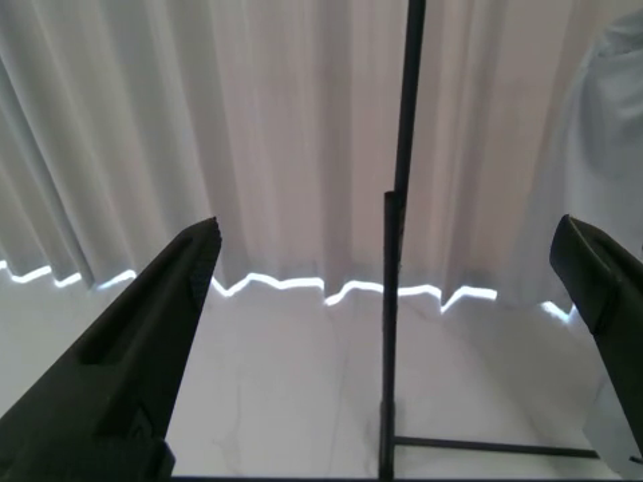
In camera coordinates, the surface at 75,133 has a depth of 144 cm.
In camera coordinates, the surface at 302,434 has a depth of 117 cm.
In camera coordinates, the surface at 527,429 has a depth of 113 cm.
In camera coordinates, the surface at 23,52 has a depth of 131 cm.
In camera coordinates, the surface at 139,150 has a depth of 145 cm.
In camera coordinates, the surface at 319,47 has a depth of 122 cm.
